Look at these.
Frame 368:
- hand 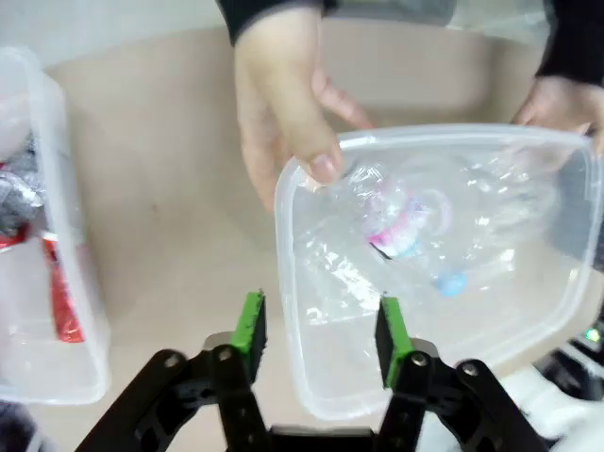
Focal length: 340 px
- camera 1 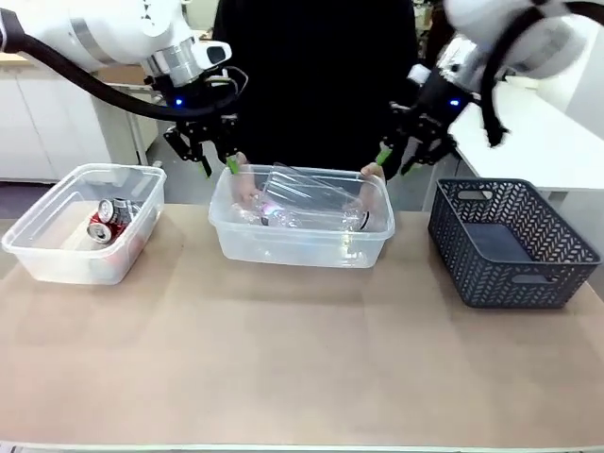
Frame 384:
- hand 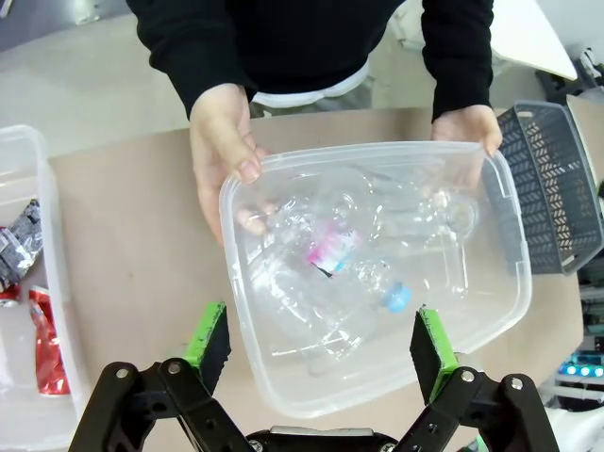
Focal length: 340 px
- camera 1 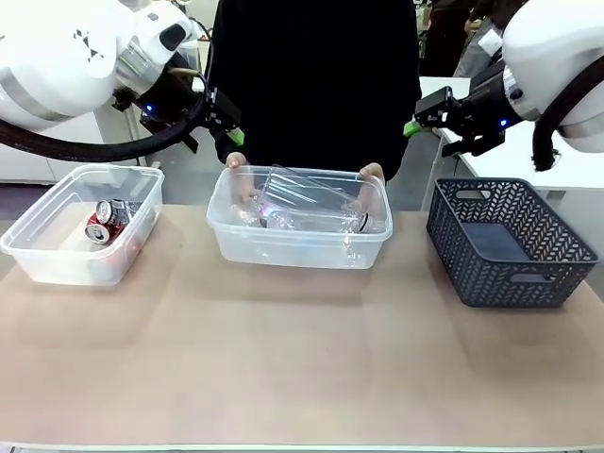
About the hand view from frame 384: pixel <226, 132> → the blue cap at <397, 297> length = 24.8 centimeters
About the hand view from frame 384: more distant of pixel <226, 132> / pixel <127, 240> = pixel <127, 240>
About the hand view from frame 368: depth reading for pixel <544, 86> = 27.7 centimeters
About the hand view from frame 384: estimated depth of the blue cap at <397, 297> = 36.2 centimeters
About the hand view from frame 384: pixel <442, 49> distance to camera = 37.8 centimeters
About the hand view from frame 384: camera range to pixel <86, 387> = 32.3 centimeters
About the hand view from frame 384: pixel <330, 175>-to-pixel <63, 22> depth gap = 80.8 centimeters
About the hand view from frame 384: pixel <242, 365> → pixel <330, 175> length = 25.5 centimeters
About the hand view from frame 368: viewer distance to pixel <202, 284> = 36.3 centimeters
